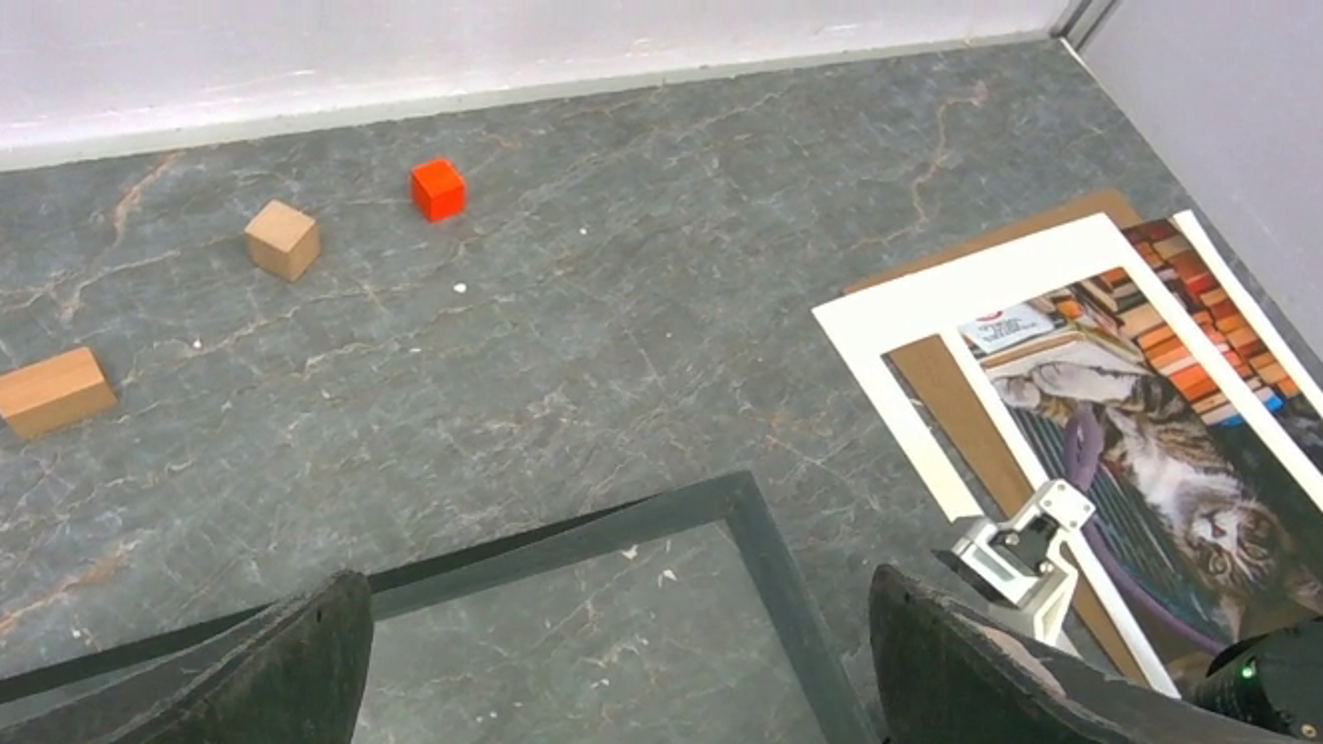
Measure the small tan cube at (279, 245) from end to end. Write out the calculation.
Actual size ≈ 3.9 cm
Edge pixels: (267, 270), (297, 211)
Size in pixels = √((297 − 267)² + (270 − 211)²) = 66 px
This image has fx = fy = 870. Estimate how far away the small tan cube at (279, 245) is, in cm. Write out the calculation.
Distance = focal length × actual size ÷ size in pixels = 870 × 3.9 ÷ 66 = 51.4 cm
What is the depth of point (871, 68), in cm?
72.5
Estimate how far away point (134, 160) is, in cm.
53.8
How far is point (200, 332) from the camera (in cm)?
49.6
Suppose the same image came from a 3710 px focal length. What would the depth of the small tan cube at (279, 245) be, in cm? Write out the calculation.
Distance = focal length × actual size ÷ size in pixels = 3710 × 3.9 ÷ 66 = 219.2 cm
